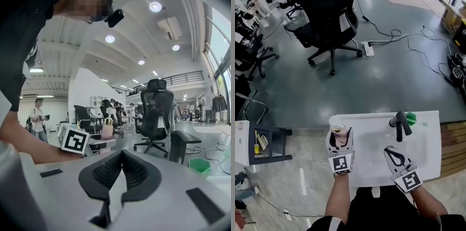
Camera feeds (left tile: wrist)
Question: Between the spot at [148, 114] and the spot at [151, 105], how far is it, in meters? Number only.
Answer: 0.125

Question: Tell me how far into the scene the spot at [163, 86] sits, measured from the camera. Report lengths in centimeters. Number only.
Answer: 80.3

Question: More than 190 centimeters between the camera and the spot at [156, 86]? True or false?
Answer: False

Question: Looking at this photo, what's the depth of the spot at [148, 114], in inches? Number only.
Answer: 35.4

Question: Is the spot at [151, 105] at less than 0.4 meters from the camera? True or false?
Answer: False

